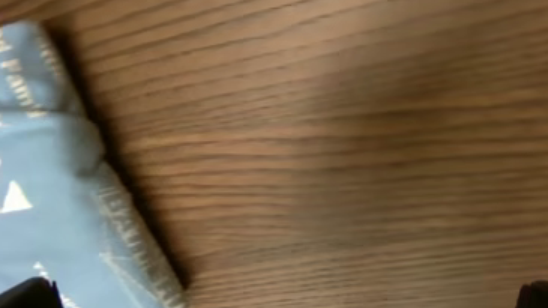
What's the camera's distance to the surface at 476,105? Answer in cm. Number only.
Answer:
24.5
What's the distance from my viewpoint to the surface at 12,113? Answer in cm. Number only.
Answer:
24.5
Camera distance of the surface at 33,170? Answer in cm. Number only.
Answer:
25.2
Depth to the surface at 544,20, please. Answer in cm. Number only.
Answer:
22.8
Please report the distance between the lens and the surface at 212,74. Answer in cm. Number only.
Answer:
26.8
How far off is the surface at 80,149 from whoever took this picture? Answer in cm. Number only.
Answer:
25.5
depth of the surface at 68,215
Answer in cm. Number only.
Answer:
25.7
